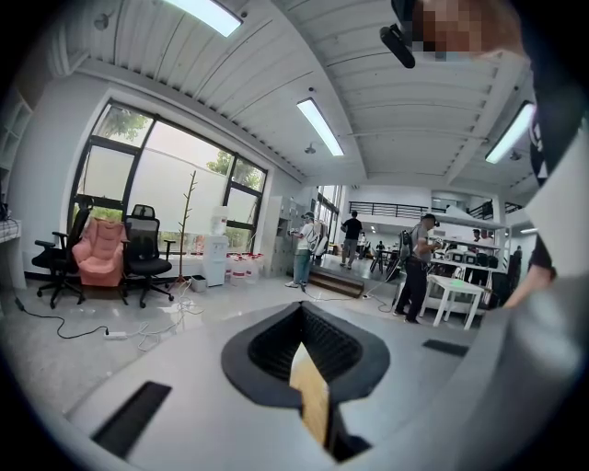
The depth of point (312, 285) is 299cm.
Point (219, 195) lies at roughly 254cm from the camera.
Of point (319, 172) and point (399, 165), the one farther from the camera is point (319, 172).
